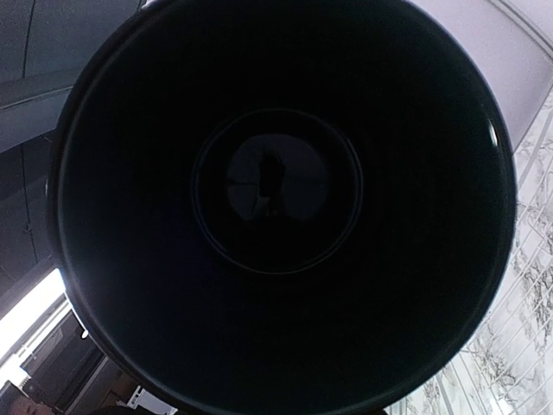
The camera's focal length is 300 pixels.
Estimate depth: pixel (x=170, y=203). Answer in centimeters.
9.1
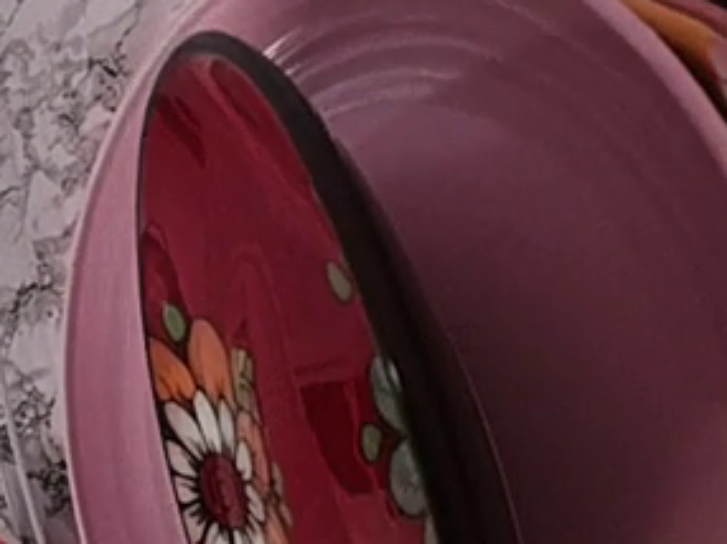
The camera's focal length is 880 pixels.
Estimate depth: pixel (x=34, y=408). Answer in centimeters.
41.8
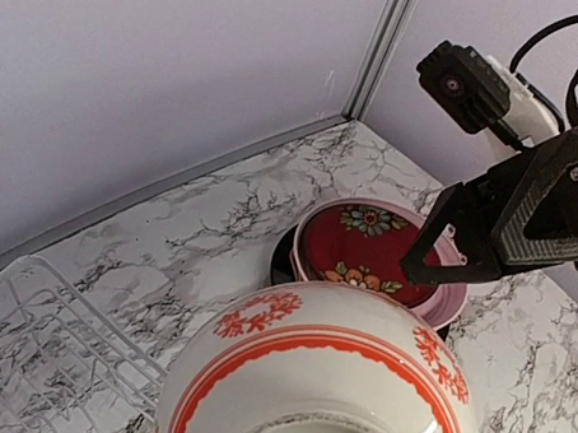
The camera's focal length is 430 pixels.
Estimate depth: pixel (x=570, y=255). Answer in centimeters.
16.9
